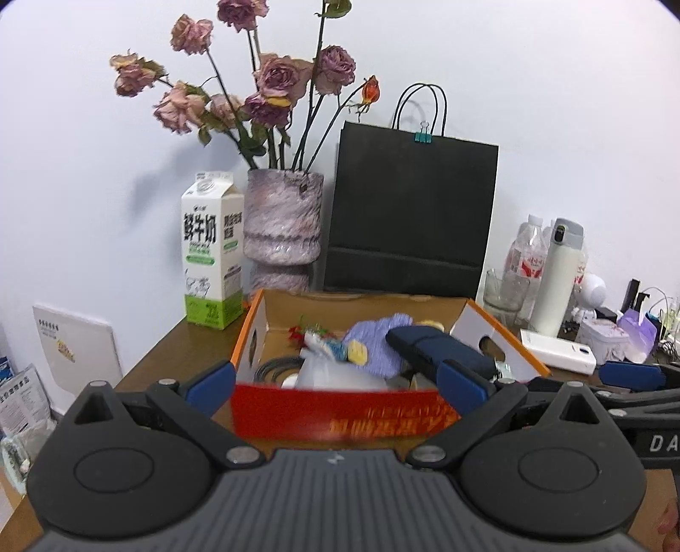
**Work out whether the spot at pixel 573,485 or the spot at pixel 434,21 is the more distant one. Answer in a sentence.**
I think the spot at pixel 434,21.

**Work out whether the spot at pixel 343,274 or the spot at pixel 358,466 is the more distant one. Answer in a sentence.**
I think the spot at pixel 343,274.

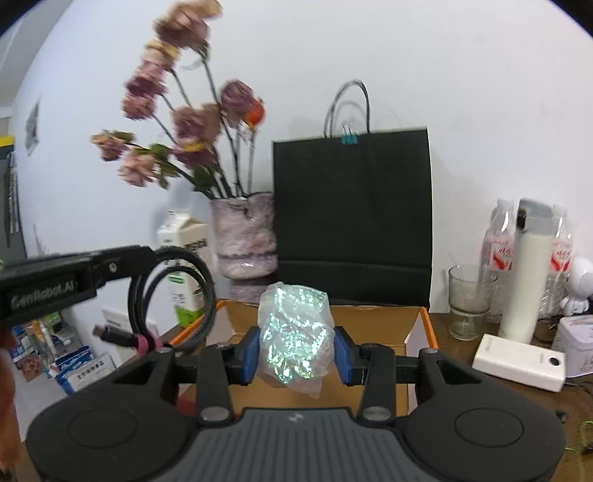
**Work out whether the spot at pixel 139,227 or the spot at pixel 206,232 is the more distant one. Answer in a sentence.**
I think the spot at pixel 139,227.

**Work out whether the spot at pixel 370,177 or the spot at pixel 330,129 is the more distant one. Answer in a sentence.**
I think the spot at pixel 330,129.

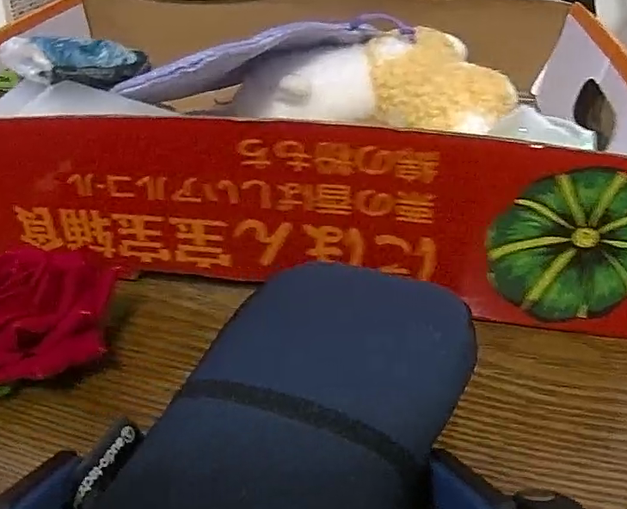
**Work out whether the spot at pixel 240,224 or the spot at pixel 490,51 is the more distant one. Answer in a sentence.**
I think the spot at pixel 490,51.

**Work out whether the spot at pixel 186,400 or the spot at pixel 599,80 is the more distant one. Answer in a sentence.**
I think the spot at pixel 599,80.

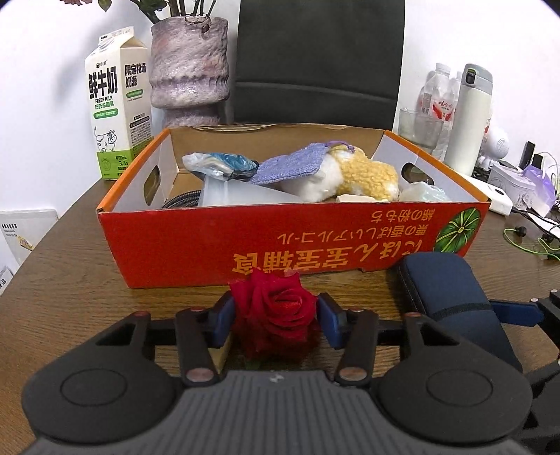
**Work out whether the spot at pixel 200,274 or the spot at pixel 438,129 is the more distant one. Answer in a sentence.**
I think the spot at pixel 438,129.

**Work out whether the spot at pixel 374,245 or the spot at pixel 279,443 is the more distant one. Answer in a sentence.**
I think the spot at pixel 374,245.

